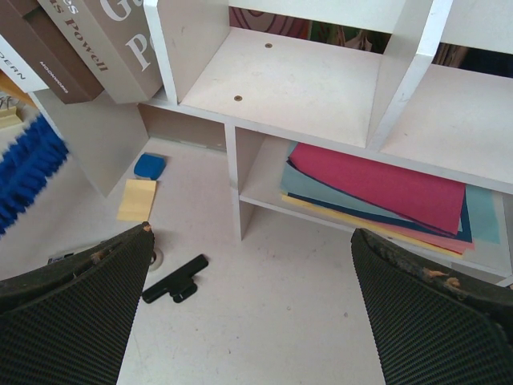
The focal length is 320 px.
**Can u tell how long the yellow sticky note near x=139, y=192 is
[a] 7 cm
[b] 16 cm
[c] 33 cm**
a

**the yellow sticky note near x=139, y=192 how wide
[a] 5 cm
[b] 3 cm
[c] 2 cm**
a

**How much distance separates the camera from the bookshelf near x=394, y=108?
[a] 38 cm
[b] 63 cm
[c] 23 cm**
c

